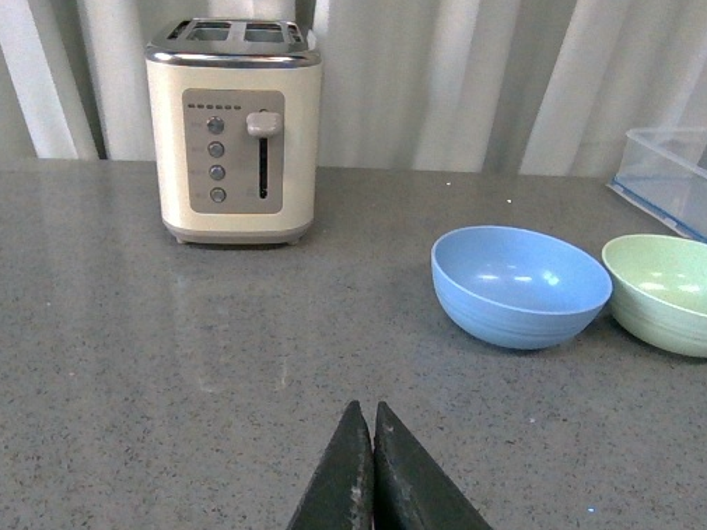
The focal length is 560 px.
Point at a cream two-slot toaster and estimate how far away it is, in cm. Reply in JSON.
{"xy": [234, 83], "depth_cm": 45.1}
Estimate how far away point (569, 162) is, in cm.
77.4
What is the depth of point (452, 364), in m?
0.411
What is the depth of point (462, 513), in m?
0.071
